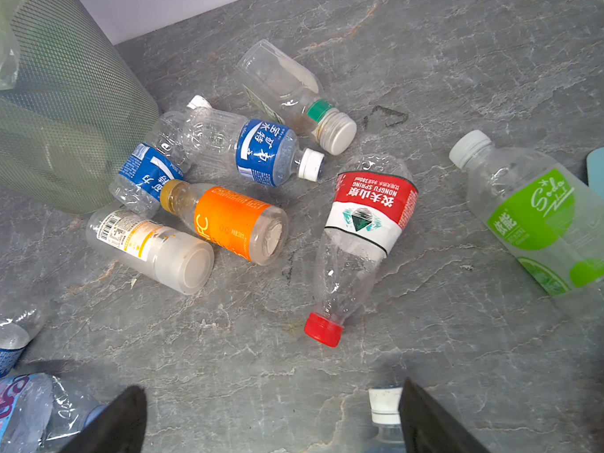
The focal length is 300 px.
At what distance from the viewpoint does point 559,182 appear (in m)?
0.24

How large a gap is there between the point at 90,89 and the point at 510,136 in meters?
0.44

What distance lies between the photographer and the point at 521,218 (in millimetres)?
245

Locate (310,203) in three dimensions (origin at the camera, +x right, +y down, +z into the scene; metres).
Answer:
(0.008, -0.025, 0.345)

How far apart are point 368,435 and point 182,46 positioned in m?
0.59

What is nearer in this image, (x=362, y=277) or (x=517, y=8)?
(x=362, y=277)

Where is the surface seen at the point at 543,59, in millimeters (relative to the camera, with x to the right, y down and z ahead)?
(254, -166, 348)

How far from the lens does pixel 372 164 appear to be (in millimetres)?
290

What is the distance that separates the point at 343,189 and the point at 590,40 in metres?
0.30

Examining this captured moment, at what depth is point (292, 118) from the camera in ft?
1.12

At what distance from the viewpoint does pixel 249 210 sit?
28.7 centimetres

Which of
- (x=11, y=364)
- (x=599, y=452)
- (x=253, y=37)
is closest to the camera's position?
(x=599, y=452)

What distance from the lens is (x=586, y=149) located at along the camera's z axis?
304 mm

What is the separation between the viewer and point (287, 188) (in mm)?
359

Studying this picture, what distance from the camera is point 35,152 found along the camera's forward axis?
11.35 inches

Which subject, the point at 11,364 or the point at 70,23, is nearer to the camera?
the point at 70,23

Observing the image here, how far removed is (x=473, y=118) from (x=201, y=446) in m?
0.42

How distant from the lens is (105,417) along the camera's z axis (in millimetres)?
75

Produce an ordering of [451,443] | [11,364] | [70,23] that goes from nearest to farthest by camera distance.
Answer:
[451,443] < [70,23] < [11,364]

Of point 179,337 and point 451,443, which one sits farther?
point 179,337

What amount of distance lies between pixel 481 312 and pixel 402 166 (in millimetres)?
136

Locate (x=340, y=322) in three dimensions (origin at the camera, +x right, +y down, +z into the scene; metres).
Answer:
(0.032, 0.077, 0.260)

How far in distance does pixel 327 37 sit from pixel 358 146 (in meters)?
0.18
